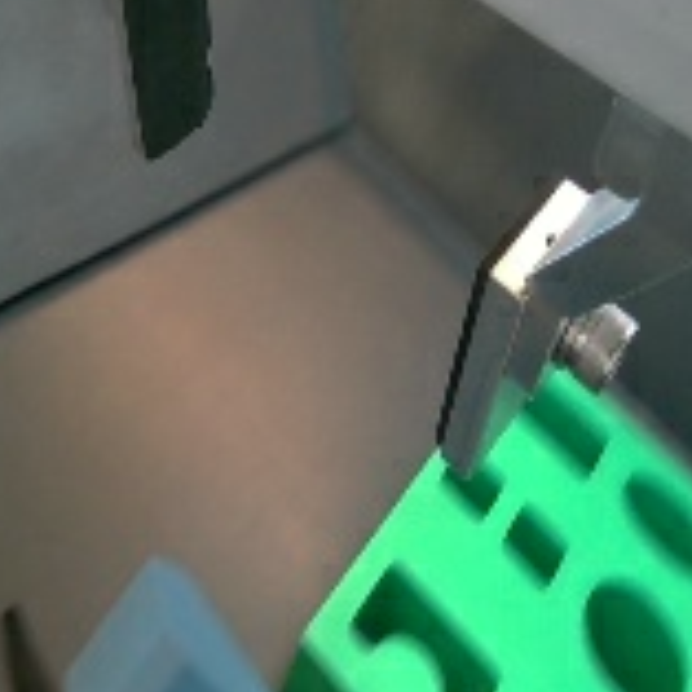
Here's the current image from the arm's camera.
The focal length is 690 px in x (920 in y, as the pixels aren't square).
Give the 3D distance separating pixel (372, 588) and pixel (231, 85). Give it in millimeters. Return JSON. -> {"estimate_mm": 321}
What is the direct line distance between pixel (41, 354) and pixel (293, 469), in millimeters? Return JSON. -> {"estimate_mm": 156}
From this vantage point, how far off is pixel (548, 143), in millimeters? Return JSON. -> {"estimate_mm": 523}
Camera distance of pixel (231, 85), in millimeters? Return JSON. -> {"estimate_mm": 517}
